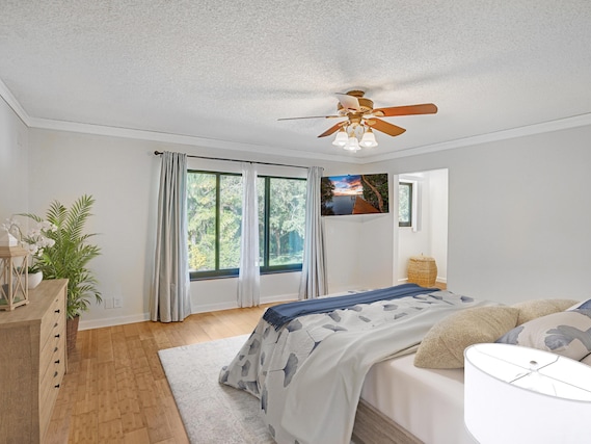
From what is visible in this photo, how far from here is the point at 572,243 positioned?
368cm

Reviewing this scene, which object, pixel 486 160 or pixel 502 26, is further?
pixel 486 160

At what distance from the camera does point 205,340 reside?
12.3 feet

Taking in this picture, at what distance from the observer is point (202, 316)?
4612mm

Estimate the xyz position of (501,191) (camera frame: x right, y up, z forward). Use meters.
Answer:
(2.53, 0.37, 4.26)

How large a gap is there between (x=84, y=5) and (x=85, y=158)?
274 centimetres

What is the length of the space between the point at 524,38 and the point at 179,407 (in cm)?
325

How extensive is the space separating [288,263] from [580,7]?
4550 millimetres

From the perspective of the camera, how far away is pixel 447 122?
3.81 metres

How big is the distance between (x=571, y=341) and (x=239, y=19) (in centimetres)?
212

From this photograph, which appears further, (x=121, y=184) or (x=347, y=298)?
(x=121, y=184)

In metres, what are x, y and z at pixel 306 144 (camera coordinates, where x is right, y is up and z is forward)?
(0.17, 1.13, 4.99)

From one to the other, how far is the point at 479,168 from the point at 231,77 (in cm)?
346

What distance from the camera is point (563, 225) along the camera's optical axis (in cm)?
374

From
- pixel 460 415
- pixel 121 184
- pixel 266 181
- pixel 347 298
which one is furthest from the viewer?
pixel 266 181

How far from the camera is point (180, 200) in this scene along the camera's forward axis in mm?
4424

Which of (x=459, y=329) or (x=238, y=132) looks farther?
(x=238, y=132)

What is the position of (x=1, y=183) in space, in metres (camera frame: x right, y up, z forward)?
(-2.40, 0.31, 2.76)

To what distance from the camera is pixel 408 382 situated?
166 centimetres

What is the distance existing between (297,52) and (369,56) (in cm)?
47

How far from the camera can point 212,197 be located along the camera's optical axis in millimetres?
4902

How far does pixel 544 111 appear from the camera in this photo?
3.44 meters

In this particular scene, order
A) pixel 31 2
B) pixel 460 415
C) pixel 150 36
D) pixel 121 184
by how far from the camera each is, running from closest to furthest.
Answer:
pixel 460 415, pixel 31 2, pixel 150 36, pixel 121 184
